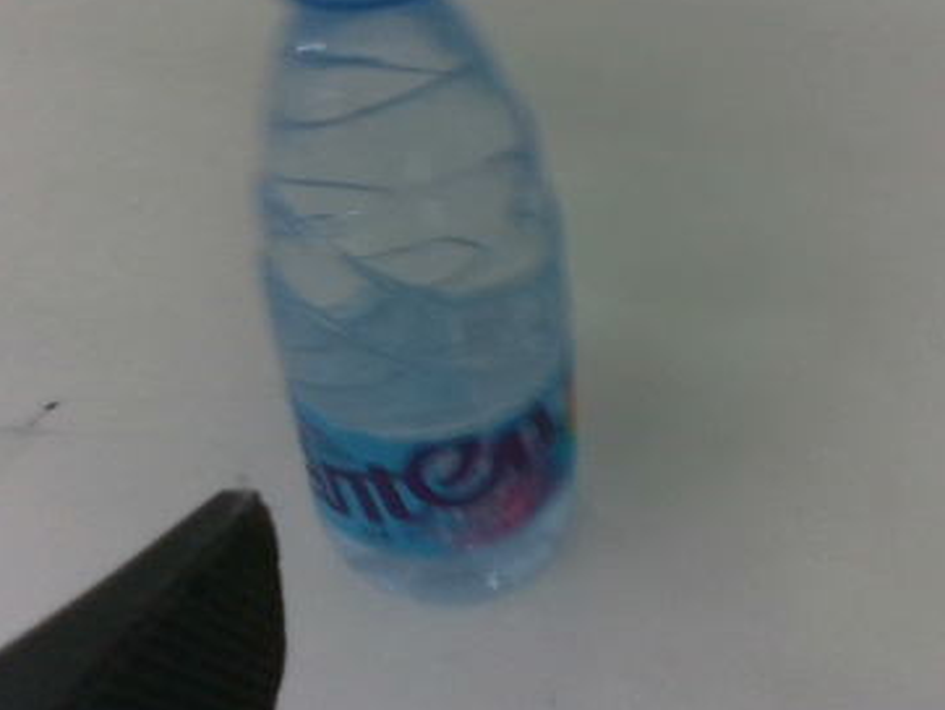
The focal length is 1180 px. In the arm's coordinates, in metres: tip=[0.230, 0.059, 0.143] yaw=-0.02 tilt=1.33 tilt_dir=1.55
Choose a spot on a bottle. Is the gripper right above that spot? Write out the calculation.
Bottle: at (421, 241)
Going straight down, the gripper lands: below the picture
Gap right in the picture ≈ -0.035 m
Gap up in the picture ≈ 0.102 m
Picture right, in the arm's axes = (cos(yaw), sin(yaw)) = (cos(-0.02), sin(-0.02)) = (1.000, -0.020)
Picture up, in the arm's axes = (-sin(yaw), cos(yaw)) = (0.020, 1.000)
Move = gap right × picture right + gap up × picture up = -0.035 × (1.000, -0.020) + 0.102 × (0.020, 1.000) = (-0.033, 0.103) m
Goal = tip + move = (0.230, 0.059) + (-0.033, 0.103) = (0.197, 0.162) m
Length of the move = √((-0.033)² + 0.103²) = 0.108 m
Lined up (within 0.02 m)? 0.108 ≥ 0.02, so no
